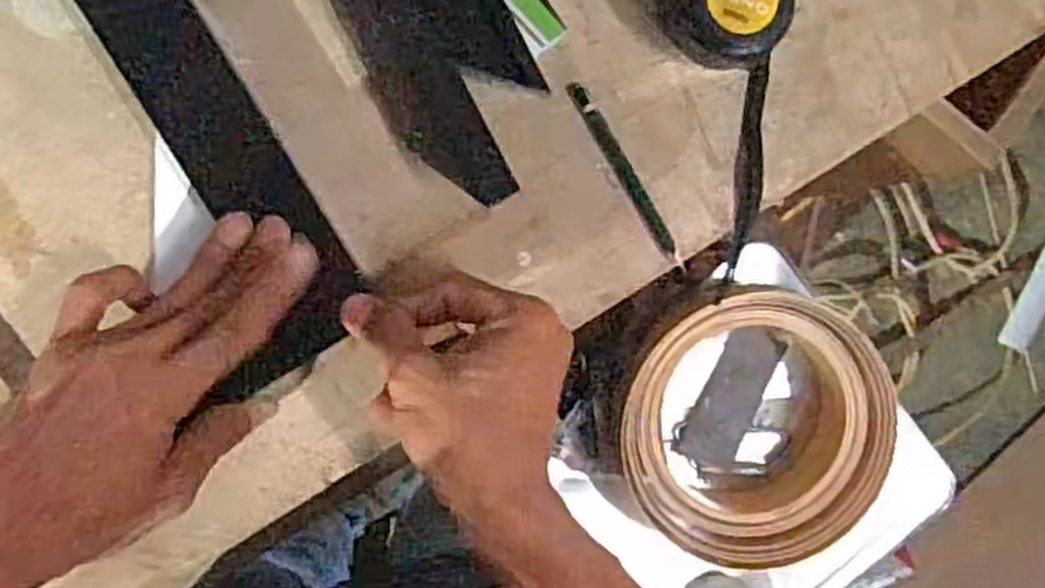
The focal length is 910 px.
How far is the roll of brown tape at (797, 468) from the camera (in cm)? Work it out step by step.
Opposite edges: (757, 284), (757, 569)
Real size across the view ≈ 18.8 cm
Size in pixels = 569 - 284 = 285 px
Depth = focal length × real size / size in pixels = 910 × 18.8 / 285 = 60.0 cm
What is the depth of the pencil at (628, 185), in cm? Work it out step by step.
Opposite edges: (573, 81), (682, 271)
Real size across the view ≈ 11.2 cm
Size in pixels = √((682 - 573)² + (271 - 81)²) = 219 px
Depth = focal length × real size / size in pixels = 910 × 11.2 / 219 = 46.5 cm
